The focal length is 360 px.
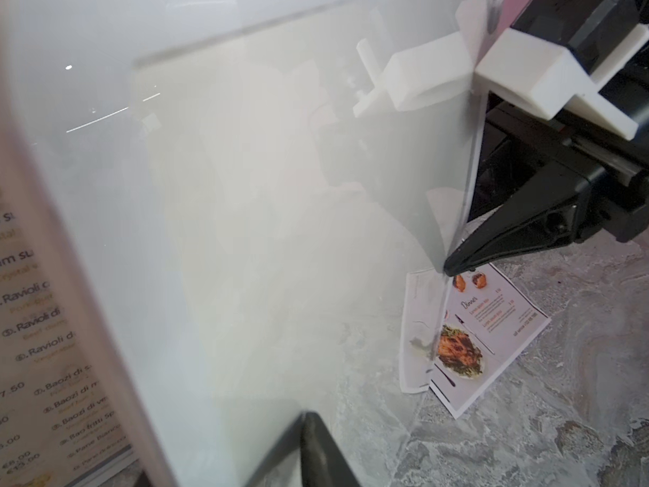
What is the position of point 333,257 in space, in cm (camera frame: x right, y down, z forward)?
(0.1, 0.3, 9.1)

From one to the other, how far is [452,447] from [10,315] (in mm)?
367

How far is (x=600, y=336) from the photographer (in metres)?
0.53

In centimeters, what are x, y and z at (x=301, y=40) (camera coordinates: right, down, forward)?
(-0.4, -3.3, 6.1)

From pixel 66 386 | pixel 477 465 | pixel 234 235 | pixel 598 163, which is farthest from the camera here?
pixel 477 465

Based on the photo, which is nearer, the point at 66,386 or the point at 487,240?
the point at 66,386

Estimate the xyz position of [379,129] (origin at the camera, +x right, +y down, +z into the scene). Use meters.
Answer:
(0.013, -0.028, 0.096)

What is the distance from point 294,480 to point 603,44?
0.19 m

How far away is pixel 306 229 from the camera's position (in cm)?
7.7

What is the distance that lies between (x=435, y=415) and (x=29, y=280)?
362 millimetres

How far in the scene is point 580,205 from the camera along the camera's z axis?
0.23 metres

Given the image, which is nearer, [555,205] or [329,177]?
[329,177]

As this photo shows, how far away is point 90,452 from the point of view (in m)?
0.21

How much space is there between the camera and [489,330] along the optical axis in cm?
47.1

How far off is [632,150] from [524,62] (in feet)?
0.30

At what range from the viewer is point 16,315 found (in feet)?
0.44

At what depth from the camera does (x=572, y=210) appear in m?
0.23

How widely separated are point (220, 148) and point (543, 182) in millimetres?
223

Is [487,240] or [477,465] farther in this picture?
[477,465]

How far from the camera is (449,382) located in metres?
0.41

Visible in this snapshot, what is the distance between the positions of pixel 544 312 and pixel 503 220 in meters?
0.35

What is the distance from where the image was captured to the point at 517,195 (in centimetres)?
23.3

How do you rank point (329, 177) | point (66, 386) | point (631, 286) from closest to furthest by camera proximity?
1. point (329, 177)
2. point (66, 386)
3. point (631, 286)
